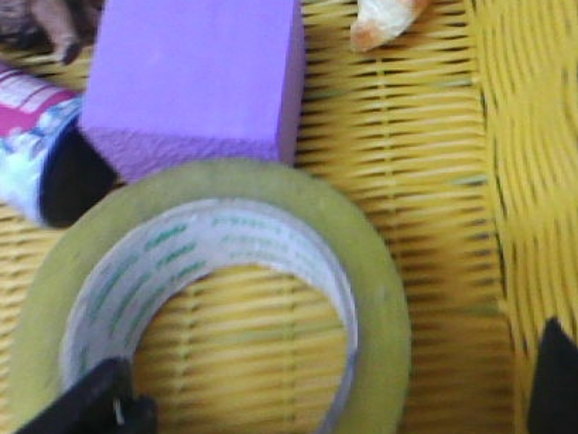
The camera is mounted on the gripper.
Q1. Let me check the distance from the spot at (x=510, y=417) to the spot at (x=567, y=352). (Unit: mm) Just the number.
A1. 131

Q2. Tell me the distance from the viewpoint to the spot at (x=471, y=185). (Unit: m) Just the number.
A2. 0.258

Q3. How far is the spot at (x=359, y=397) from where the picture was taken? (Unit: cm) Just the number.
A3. 18.9

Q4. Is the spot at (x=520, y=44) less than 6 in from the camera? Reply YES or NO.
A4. NO.

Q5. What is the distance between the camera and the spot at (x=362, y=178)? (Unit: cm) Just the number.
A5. 26.7

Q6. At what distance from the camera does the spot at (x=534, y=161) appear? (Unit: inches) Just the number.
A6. 9.0

